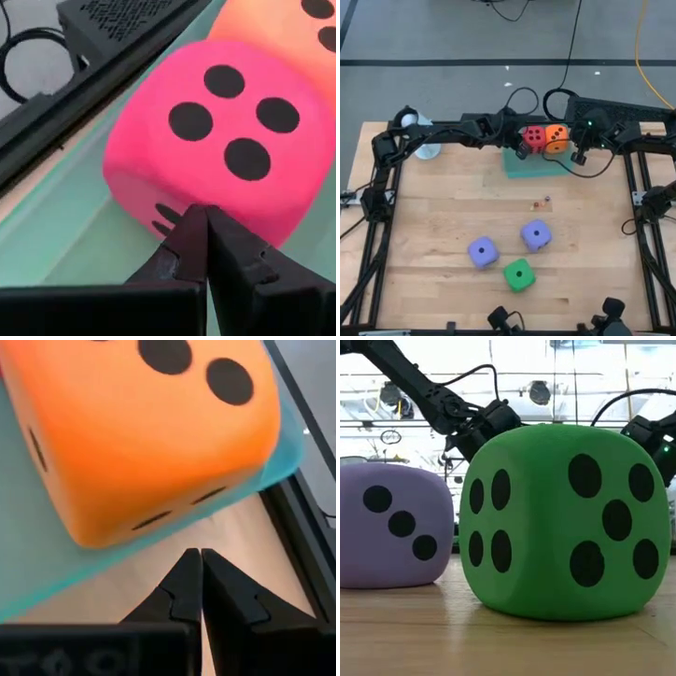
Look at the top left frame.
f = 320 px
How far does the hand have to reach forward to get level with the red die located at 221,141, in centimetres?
0.7 centimetres

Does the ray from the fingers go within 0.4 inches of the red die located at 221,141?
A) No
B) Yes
A

